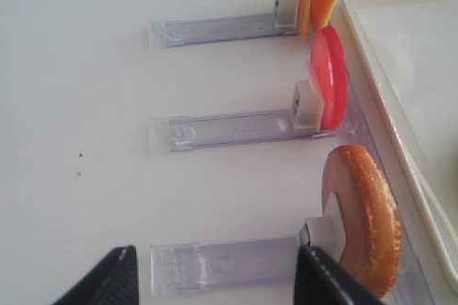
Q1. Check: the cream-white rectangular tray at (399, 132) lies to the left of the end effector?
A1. no

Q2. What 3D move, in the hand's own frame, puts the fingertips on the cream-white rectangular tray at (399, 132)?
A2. right 0.161 metres, down 0.052 metres, forward 0.268 metres

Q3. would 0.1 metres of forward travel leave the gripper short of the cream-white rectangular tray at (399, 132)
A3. yes

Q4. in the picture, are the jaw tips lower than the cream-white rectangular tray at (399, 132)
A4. yes

